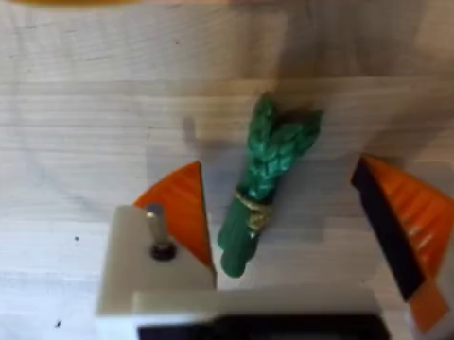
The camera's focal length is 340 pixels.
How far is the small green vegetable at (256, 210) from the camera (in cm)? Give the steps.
Actual size ~ 9.6 cm
Edge pixels: (235, 277), (288, 115)
Apparent size = sqrt((288 - 235)**2 + (277 - 115)**2) = 170 px
Distance from the camera = focal length * actual size / apparent size = 340 * 9.6 / 170 = 19.2 cm
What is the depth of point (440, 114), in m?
0.179
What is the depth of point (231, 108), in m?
0.191
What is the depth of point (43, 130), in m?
0.210
